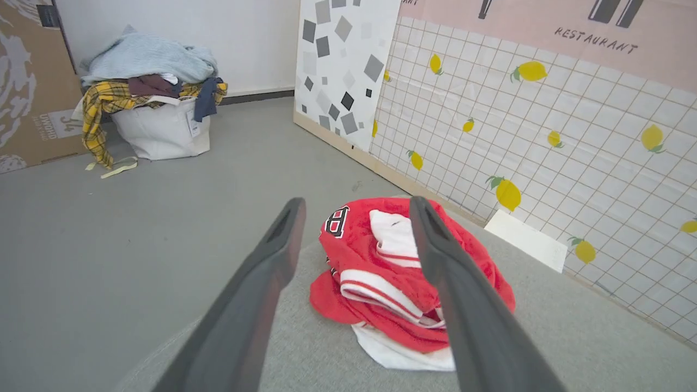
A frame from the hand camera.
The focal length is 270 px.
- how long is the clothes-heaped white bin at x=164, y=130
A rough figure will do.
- 33 cm.
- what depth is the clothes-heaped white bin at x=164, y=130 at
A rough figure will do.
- 102 cm.
